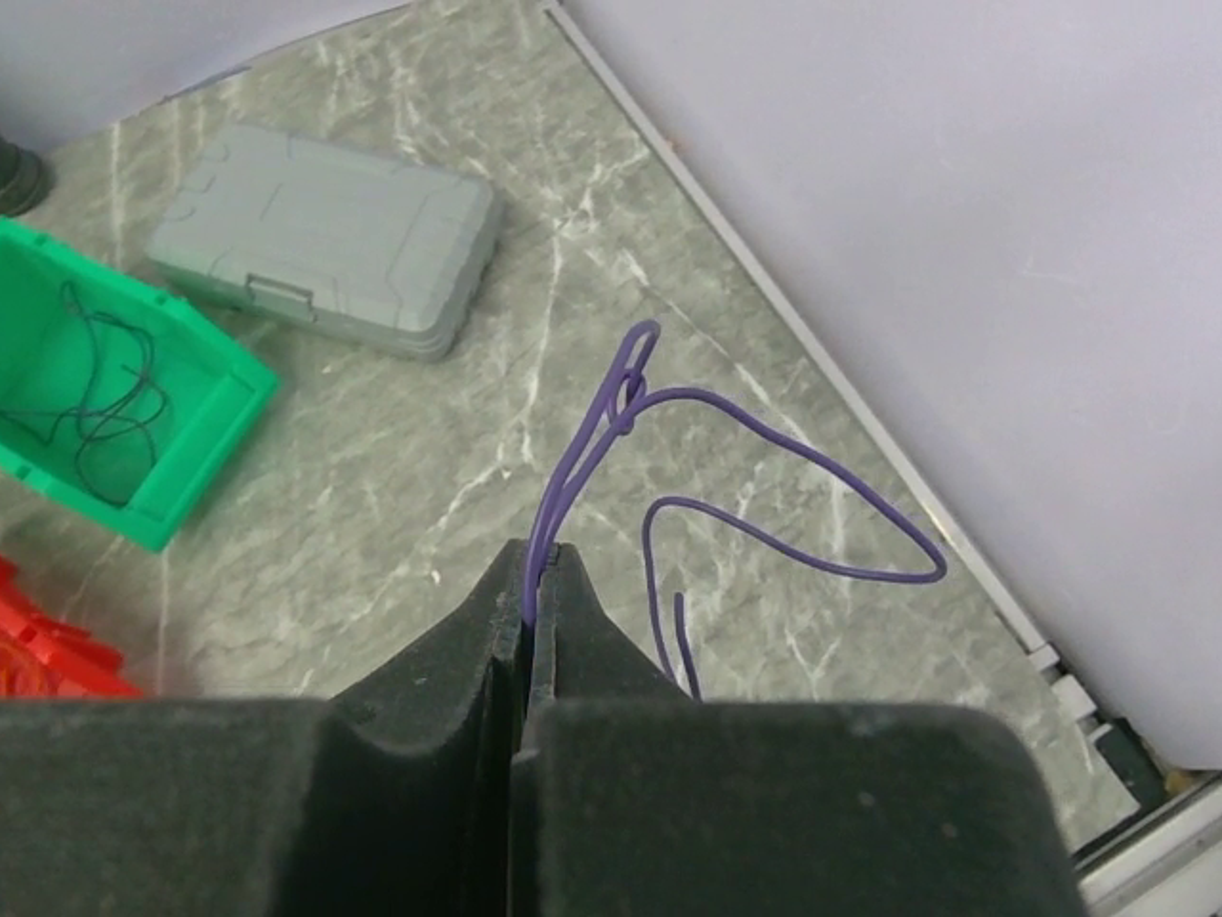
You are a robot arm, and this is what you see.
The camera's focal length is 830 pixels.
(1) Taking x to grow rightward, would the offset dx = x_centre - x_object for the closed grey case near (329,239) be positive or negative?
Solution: positive
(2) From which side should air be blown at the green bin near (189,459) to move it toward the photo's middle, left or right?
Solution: left
